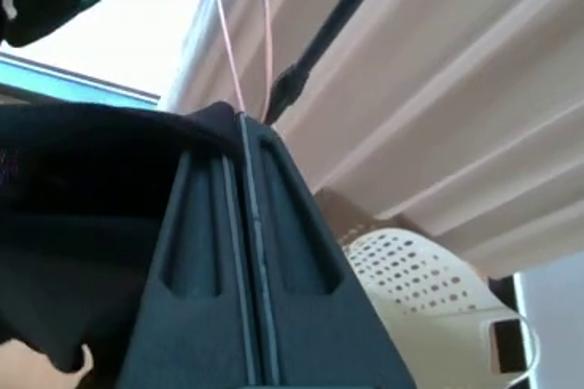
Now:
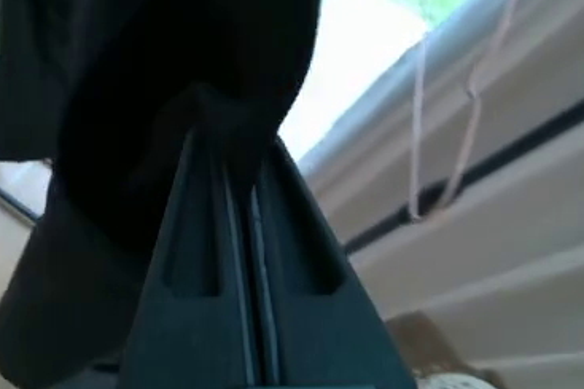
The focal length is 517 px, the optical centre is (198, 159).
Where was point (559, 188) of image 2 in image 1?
[397, 35]
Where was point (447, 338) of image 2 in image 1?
[354, 203]
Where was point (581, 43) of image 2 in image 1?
out of view
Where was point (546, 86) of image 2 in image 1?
out of view
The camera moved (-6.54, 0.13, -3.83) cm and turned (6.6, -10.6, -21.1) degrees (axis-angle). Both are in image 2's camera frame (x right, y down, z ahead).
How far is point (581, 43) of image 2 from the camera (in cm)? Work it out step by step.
Same point in image 1: out of view, so can't triangulate
Depth by eye: about 64.5 cm
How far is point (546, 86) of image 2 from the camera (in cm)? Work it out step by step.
Same point in image 1: out of view, so can't triangulate
Depth by eye: about 70.5 cm
